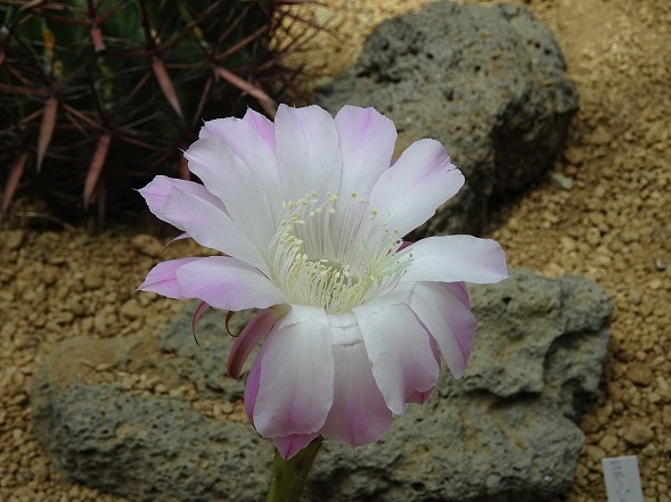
Question: In this image, is the flower center seen at (x=334, y=253) narrower than 2 cm? Return a boolean.
Answer: False

Question: I'd like the distance from the camera to the cactus flower seen at (x=325, y=266).
Answer: 48.2 cm

Question: Let's figure out how wide the flower petal seen at (x=295, y=375) is.
Answer: 2.3 cm

Question: Looking at the picture, what's the actual width of the cactus flower seen at (x=325, y=266)?
Answer: 11.1 cm

Question: How long is the gray volcanic rock seen at (x=409, y=463) in reality?
Answer: 26.0 cm

Question: i need the depth for the flower center seen at (x=334, y=253)
Answer: 49.5 cm

